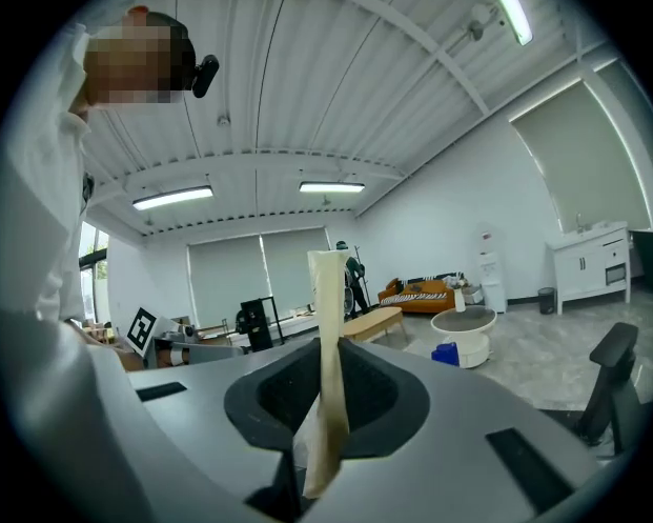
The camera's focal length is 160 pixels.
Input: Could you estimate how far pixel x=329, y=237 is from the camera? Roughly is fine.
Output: 452 centimetres.
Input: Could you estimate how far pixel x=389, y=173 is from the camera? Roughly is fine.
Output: 278 centimetres.
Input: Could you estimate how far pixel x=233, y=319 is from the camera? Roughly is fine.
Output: 327 centimetres.
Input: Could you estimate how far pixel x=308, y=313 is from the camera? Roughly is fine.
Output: 388 centimetres.
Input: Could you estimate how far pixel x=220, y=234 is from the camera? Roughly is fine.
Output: 335 centimetres.
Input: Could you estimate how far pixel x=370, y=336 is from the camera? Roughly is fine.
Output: 178 centimetres.
